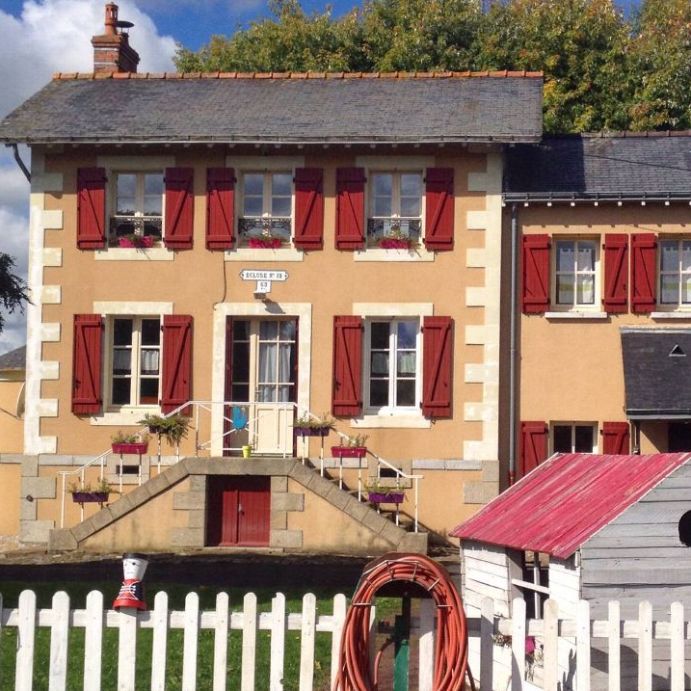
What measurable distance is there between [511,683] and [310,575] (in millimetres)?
10292

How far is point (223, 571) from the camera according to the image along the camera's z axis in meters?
17.7

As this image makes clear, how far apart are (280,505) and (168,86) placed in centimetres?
875

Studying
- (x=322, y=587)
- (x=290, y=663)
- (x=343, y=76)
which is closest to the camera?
(x=290, y=663)

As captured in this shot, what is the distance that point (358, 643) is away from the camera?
6.92m

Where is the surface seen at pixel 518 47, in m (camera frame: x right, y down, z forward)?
(4.22, -7.24, 29.97)

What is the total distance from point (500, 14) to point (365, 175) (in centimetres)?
1134

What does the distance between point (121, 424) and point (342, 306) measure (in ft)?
14.3

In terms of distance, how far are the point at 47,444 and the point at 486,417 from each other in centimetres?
764

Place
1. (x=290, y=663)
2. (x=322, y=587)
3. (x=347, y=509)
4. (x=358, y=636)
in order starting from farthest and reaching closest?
(x=347, y=509), (x=322, y=587), (x=290, y=663), (x=358, y=636)

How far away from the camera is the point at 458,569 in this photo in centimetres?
1720

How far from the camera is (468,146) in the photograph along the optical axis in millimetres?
21418

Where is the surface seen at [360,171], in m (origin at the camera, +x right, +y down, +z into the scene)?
(0.27, -3.07, 21.84)

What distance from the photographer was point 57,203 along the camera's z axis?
22.4m

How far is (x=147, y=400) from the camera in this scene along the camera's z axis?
22154 mm

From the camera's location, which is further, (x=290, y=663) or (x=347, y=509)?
(x=347, y=509)

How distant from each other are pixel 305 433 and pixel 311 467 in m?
0.79

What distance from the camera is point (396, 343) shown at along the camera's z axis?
861 inches

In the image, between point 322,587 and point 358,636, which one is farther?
point 322,587

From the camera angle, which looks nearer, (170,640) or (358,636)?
(358,636)

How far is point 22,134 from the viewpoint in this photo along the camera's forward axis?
2182cm

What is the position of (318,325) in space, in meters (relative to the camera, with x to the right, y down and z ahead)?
(-0.47, -0.35, 21.75)

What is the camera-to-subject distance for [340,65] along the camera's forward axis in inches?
1227
